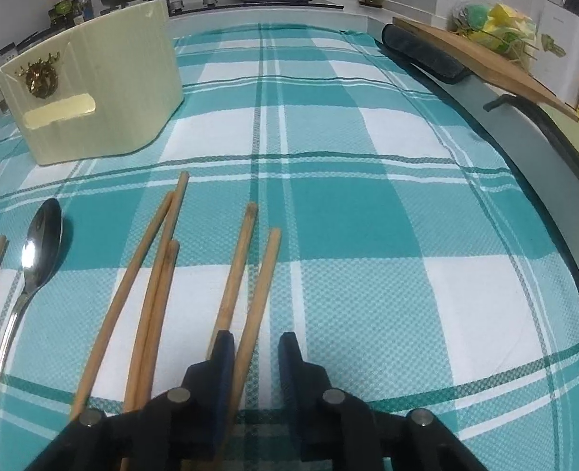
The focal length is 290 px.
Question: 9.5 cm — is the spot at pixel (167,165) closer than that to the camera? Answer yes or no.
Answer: no

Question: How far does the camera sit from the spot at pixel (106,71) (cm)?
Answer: 16.1 cm

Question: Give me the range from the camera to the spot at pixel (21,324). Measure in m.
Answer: 0.117 m

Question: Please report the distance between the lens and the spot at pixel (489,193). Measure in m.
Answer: 0.207 m

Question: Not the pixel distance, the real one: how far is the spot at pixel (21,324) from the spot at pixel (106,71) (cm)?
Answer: 18.8 cm

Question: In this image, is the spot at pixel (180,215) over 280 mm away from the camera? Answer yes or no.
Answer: no

